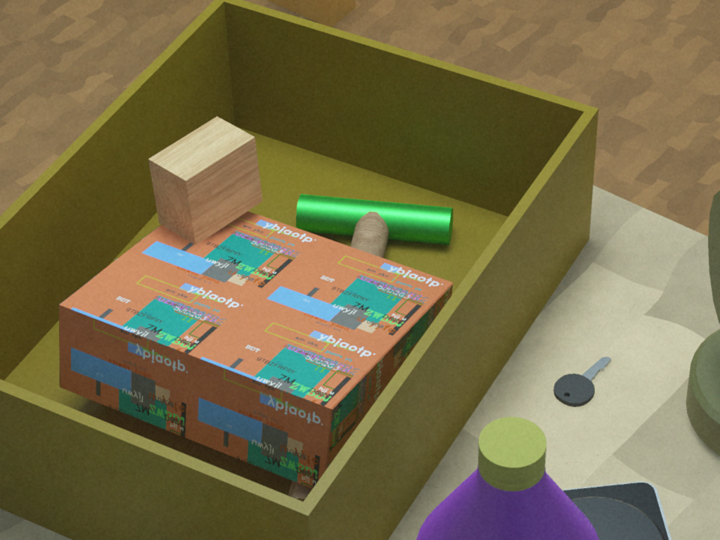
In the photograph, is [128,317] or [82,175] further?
[82,175]

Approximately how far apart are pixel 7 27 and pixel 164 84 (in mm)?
1621

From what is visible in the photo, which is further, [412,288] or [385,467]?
[412,288]

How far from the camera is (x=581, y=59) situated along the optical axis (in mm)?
2881

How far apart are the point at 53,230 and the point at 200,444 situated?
7.03 inches

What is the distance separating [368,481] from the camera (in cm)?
117.5

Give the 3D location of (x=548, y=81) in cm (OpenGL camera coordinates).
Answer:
(26.8, 26.8, -284.5)

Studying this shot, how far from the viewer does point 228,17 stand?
146.5 centimetres

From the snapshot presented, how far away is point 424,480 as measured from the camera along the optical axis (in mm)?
1269

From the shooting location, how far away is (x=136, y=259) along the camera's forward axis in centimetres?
130.8

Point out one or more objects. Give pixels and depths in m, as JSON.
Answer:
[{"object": "block", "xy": [206, 180], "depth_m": 1.308}, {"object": "key", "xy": [579, 385], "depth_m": 1.328}]

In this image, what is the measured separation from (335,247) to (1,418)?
0.870 feet

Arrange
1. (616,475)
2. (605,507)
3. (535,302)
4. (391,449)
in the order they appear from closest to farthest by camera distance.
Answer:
1. (605,507)
2. (391,449)
3. (616,475)
4. (535,302)

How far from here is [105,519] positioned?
121.3cm

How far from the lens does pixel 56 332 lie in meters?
1.378

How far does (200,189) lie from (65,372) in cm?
14.8

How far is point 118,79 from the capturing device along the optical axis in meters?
2.874

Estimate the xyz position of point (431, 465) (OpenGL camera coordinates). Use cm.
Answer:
(4.5, -12.4, -127.2)
